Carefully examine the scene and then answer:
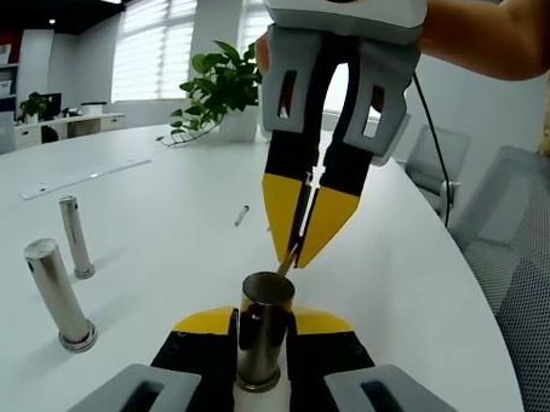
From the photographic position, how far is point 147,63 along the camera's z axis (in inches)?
113.43

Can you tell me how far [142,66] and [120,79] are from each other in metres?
0.55

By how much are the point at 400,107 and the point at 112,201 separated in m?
0.33

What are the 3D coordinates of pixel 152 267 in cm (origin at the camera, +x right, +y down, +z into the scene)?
(-9.9, 5.1, 18.7)

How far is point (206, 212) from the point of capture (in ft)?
0.98

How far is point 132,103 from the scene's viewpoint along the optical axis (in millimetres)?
3104

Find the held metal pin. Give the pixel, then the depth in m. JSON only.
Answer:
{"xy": [264, 327], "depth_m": 0.089}

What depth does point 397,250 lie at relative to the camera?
26.0 cm

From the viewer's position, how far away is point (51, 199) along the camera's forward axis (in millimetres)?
263

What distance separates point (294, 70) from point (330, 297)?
0.15 meters

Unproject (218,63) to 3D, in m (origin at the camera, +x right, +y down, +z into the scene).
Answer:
(-0.186, -0.485, 0.761)

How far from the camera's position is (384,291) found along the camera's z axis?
192 mm

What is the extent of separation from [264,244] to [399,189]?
15.23 inches

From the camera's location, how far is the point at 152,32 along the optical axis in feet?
8.90

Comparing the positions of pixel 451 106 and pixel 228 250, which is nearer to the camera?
pixel 228 250

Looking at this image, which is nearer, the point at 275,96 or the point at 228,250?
the point at 275,96

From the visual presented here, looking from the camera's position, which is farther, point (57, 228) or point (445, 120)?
point (445, 120)

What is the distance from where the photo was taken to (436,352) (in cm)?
12.8
